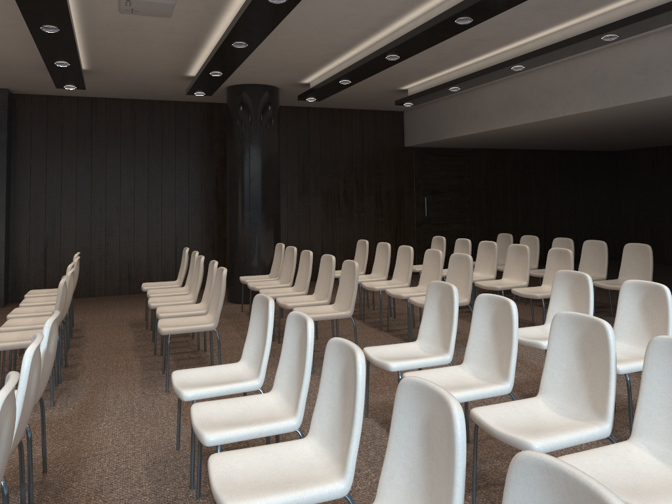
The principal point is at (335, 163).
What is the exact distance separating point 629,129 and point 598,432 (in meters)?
7.47

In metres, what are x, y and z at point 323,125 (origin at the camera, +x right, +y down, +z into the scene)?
(-0.22, -0.69, 10.58)

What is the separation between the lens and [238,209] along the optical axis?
8.25 meters

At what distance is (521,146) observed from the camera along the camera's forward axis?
11.6 meters

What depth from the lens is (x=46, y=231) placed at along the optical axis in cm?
880

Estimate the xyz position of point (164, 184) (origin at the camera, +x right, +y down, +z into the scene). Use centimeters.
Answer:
(-283, 36, 948)

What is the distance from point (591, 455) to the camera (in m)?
2.18

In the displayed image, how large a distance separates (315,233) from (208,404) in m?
7.59

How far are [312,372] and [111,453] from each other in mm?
1839

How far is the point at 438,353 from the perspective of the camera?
3.67 m

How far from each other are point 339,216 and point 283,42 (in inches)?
196

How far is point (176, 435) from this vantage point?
11.8ft

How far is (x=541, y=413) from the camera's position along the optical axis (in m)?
2.66

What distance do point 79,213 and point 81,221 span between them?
0.42 feet

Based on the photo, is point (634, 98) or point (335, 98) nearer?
point (634, 98)

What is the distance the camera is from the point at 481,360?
130 inches

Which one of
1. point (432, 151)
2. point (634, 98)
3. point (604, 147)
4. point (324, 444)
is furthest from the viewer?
point (604, 147)

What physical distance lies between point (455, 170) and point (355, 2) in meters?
7.14

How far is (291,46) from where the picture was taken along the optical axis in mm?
6340

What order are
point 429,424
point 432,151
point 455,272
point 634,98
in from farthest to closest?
1. point 432,151
2. point 634,98
3. point 455,272
4. point 429,424

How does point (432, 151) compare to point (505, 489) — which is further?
point (432, 151)

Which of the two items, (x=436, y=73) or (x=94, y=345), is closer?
(x=94, y=345)

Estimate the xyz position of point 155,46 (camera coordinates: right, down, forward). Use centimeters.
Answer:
(-197, -127, 628)
